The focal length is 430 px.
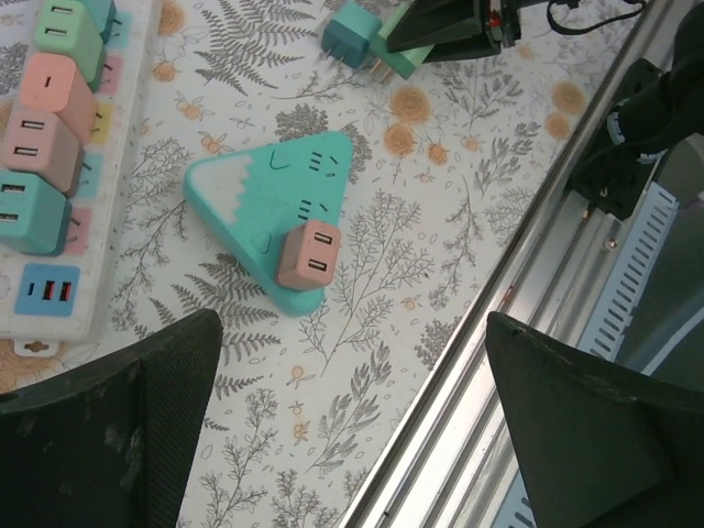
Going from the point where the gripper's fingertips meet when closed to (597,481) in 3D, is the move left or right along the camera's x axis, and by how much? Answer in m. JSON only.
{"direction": "right", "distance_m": 0.045}

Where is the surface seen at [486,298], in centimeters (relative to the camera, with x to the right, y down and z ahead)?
(12.2, 3.0, 37.8)

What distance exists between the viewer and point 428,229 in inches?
15.04

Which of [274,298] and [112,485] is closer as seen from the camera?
[112,485]

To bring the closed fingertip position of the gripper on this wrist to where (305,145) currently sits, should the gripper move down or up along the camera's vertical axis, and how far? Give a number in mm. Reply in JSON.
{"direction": "up", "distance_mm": 112}

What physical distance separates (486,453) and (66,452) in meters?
0.338

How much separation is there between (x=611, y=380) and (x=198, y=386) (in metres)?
0.107

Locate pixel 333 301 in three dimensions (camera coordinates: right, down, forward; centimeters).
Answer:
(-1.1, 3.0, 34.9)

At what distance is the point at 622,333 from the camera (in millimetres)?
397

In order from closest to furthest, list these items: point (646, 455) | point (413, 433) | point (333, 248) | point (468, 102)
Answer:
point (646, 455), point (333, 248), point (413, 433), point (468, 102)

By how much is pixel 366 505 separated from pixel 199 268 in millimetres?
218

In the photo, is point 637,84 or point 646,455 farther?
point 637,84

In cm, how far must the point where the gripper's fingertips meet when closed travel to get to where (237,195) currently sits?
19.0

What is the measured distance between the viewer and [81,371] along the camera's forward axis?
3.59 inches

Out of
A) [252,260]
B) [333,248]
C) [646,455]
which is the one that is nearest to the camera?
[646,455]

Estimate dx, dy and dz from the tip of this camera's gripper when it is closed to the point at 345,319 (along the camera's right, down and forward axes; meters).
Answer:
(-0.003, 0.025, 0.198)

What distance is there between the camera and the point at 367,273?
361mm

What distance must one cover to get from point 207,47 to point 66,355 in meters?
0.280

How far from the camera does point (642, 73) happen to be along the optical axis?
472mm

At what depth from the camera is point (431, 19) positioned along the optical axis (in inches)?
13.74

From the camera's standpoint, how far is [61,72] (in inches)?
10.82

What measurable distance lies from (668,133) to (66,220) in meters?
0.510

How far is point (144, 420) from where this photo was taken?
9.6 cm

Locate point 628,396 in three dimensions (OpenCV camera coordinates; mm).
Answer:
(49, 23, 74)

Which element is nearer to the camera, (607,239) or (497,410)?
(497,410)

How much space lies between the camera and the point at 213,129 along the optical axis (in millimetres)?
364

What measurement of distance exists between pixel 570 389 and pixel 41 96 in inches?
12.85
